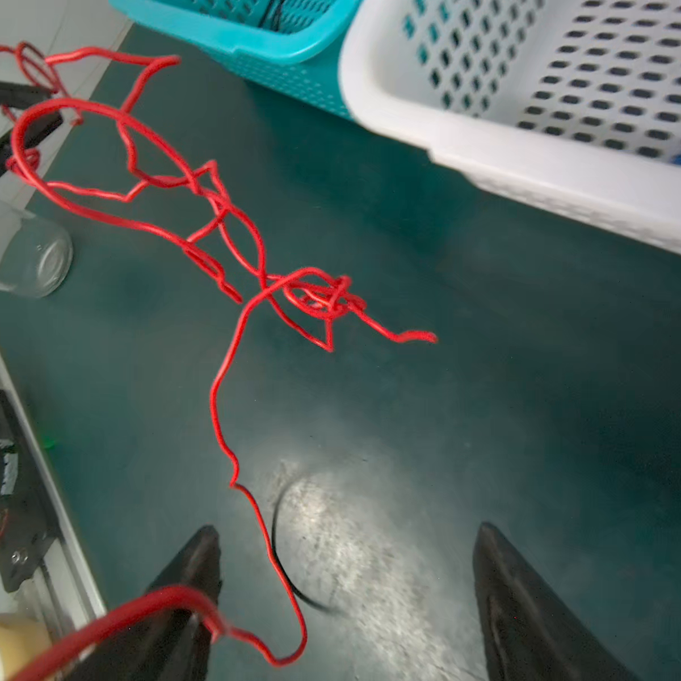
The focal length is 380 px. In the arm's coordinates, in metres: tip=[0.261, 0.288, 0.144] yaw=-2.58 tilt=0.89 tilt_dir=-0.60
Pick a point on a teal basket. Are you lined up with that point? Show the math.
Teal basket: pixel (275, 41)
Where the gripper would land, going straight down: (448, 504)
Error right in the picture: about -0.043 m
Error up in the picture: about 0.206 m
Picture right, in the arm's axes = (cos(yaw), sin(yaw)) = (cos(-2.58), sin(-2.58)) = (-0.846, -0.533)
Picture up, in the arm's axes = (-sin(yaw), cos(yaw)) = (0.533, -0.846)
Move = error right * picture right + error up * picture up = -0.043 * (-0.846, -0.533) + 0.206 * (0.533, -0.846) = (0.146, -0.151) m
New position = tip + move = (0.261, 0.288) + (0.146, -0.151) = (0.407, 0.137) m
Length of the move = sqrt(0.146^2 + (-0.151)^2) = 0.210 m
Lined up (within 0.02 m)? 0.210 >= 0.02, so no
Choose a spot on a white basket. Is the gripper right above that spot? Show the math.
White basket: pixel (547, 95)
Where the gripper would land, going straight down: (448, 504)
Error right in the picture: about 0.080 m
Error up in the picture: about 0.210 m
Picture right, in the arm's axes = (cos(yaw), sin(yaw)) = (cos(-2.58), sin(-2.58)) = (-0.846, -0.533)
Picture up, in the arm's axes = (-sin(yaw), cos(yaw)) = (0.533, -0.846)
Move = error right * picture right + error up * picture up = 0.080 * (-0.846, -0.533) + 0.210 * (0.533, -0.846) = (0.044, -0.220) m
New position = tip + move = (0.261, 0.288) + (0.044, -0.220) = (0.305, 0.068) m
Length of the move = sqrt(0.044^2 + (-0.220)^2) = 0.224 m
Lined up (within 0.02 m)? 0.224 >= 0.02, so no
